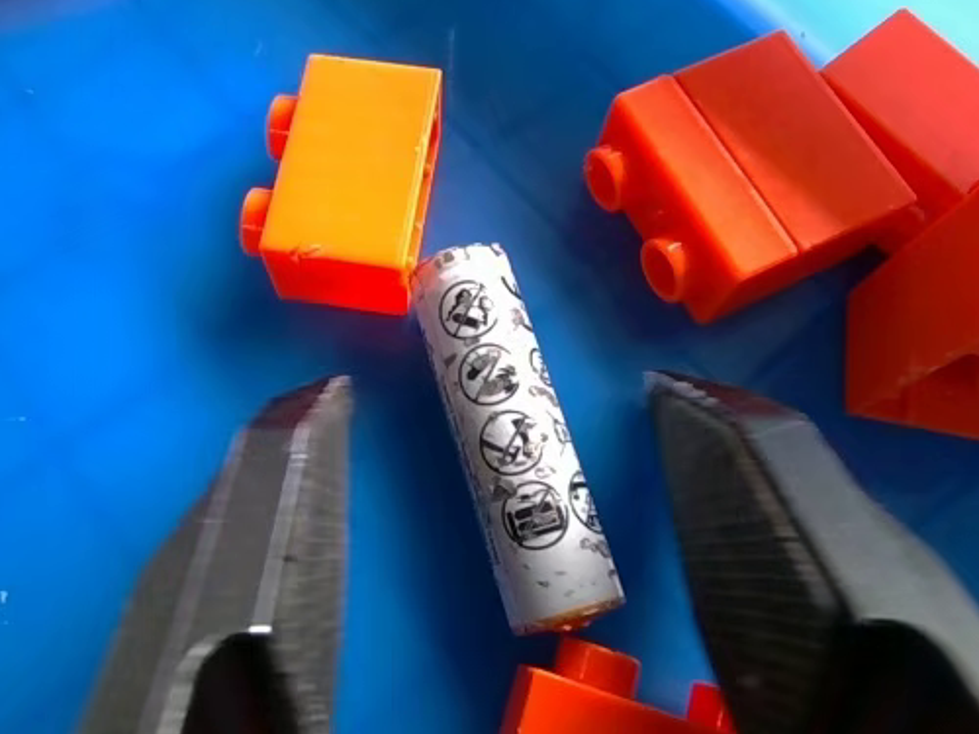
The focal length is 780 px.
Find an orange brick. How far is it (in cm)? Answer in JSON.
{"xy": [355, 179], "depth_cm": 10.0}
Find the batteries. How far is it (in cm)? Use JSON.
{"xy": [515, 445], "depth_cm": 9.2}
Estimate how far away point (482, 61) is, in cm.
12.6
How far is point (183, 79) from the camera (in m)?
0.13
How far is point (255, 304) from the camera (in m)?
0.11
